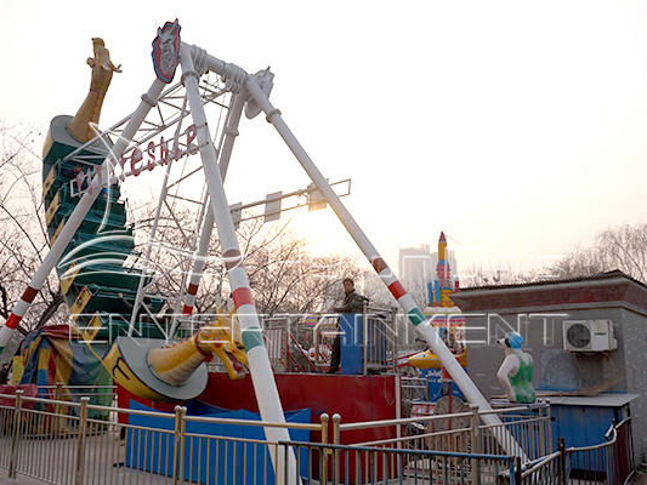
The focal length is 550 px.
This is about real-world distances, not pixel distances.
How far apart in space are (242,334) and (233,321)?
0.95 m

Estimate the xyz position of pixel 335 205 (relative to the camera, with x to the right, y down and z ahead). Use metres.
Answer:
(0.24, -0.74, 10.98)

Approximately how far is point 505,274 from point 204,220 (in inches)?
1937

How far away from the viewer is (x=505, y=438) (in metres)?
8.32

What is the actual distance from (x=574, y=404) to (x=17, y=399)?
1012 centimetres

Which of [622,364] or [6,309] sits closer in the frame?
[622,364]

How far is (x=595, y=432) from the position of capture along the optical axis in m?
10.4

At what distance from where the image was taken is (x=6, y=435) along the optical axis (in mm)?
9494

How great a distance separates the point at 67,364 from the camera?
16124mm

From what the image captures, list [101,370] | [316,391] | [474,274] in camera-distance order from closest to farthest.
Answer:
[316,391] < [101,370] < [474,274]

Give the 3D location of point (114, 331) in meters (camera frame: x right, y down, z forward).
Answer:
(-5.95, 2.54, 15.56)

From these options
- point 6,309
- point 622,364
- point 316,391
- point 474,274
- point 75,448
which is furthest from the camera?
point 474,274

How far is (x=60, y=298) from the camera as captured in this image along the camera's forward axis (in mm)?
21411

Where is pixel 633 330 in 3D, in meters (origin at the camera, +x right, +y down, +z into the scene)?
(6.77, 1.93, 12.20)

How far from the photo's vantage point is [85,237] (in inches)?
654

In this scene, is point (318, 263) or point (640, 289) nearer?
point (640, 289)

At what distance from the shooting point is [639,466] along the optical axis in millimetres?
11294

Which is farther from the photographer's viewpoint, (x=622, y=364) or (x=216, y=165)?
(x=622, y=364)

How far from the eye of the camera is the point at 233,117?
12.7m

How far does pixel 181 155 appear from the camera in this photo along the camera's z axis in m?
11.6

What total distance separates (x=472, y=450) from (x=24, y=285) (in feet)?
77.2

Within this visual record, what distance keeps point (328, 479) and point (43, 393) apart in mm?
10651

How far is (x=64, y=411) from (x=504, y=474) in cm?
1344
